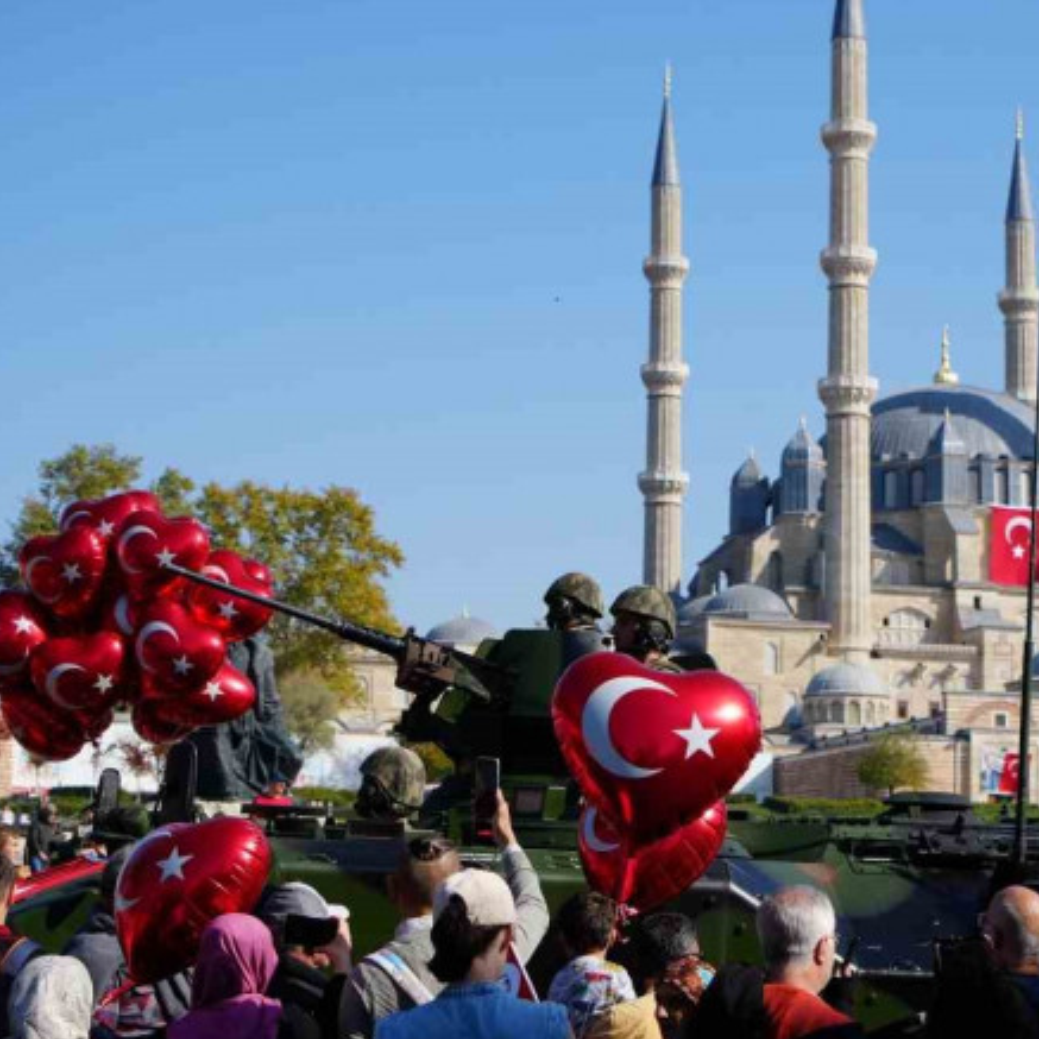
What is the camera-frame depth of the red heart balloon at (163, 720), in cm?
1107.8
